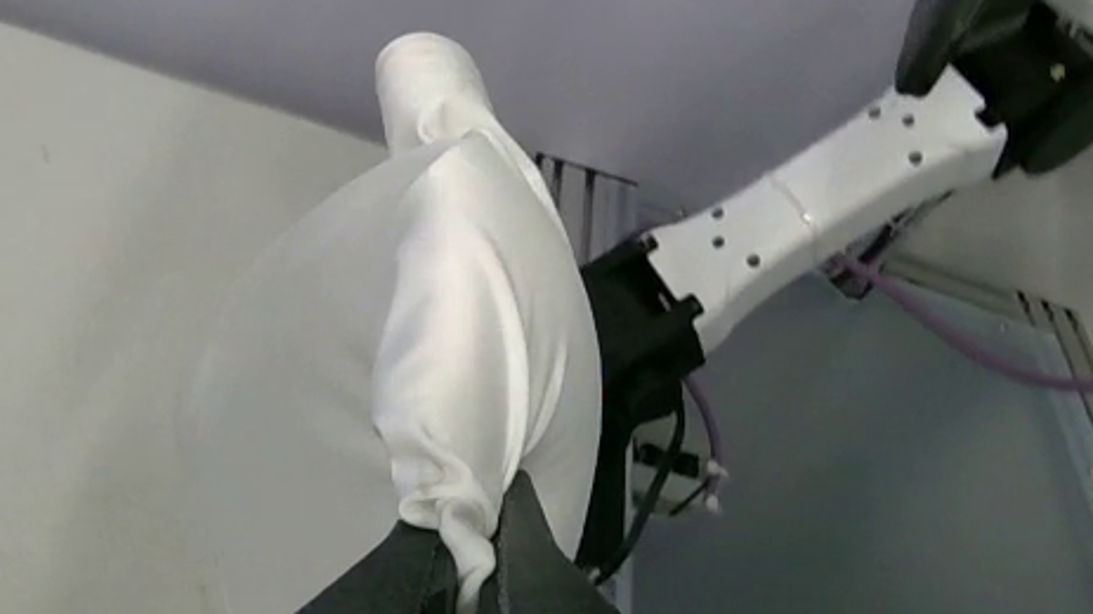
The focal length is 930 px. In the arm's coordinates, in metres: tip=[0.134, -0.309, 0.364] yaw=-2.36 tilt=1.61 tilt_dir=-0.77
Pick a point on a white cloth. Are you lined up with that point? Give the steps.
White cloth: at (402, 357)
Spot straight below the gripper: (486, 484)
Gap right in the image ≈ -0.019 m
Gap up in the image ≈ 0.002 m
Image right, in the arm's axes = (cos(yaw), sin(yaw)) = (cos(-2.36), sin(-2.36)) = (-0.710, -0.704)
Image up, in the arm's axes = (-sin(yaw), cos(yaw)) = (0.704, -0.710)
Move = gap right × image right + gap up × image up = -0.019 × (-0.710, -0.704) + 0.002 × (0.704, -0.710) = (0.015, 0.012) m
Target = tip + move = (0.134, -0.309) + (0.015, 0.012) = (0.149, -0.297) m
Length of the move = √(0.015² + 0.012²) = 0.019 m
Lined up (within 0.02 m)? 0.019 < 0.02, so yes
